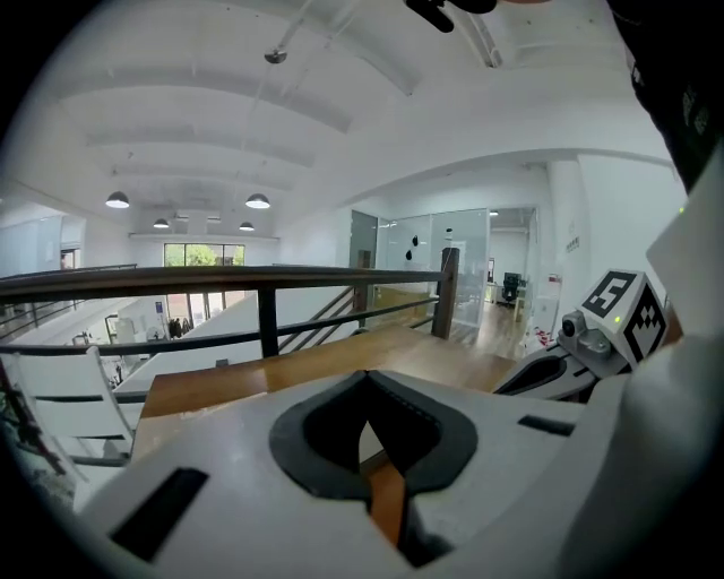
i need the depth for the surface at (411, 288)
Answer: 4.05 m
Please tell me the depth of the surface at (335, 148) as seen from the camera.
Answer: 3.04 m
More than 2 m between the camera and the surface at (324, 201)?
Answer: yes
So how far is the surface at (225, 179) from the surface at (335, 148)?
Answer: 3.32 m
